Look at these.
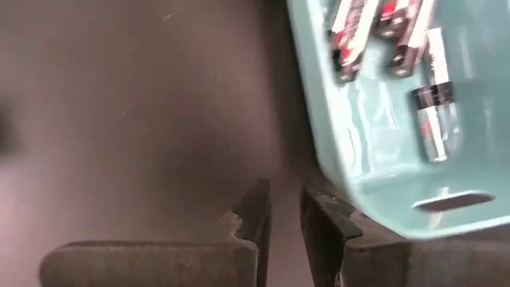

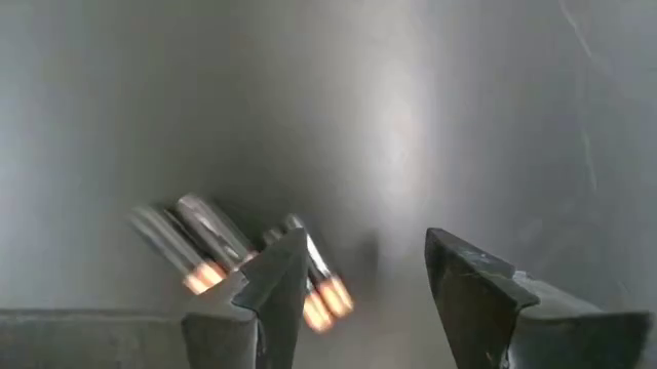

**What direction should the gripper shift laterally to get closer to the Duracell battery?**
left

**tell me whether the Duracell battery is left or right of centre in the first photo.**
right

